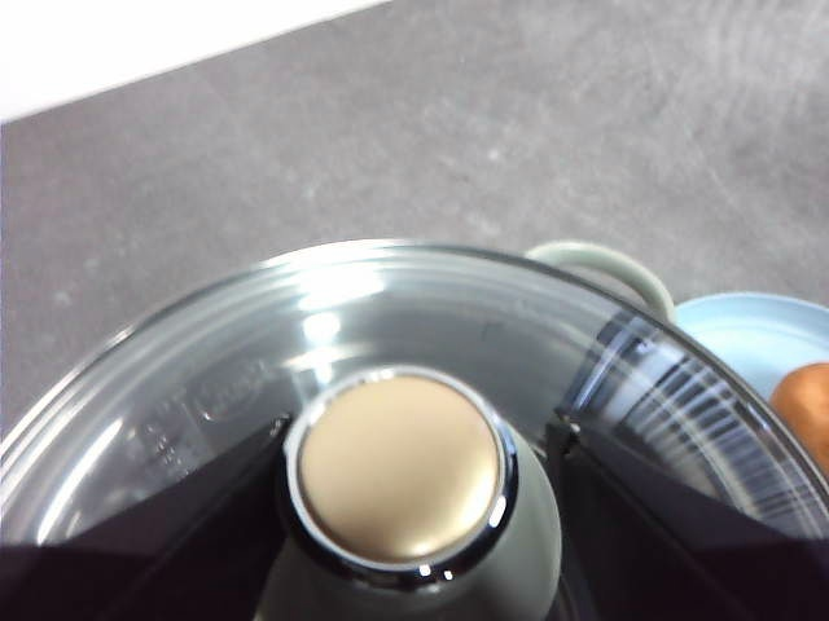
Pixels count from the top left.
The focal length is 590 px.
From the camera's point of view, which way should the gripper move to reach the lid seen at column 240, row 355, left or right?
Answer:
left
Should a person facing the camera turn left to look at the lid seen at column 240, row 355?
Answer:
no
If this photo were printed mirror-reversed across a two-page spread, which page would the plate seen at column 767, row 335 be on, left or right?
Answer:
left
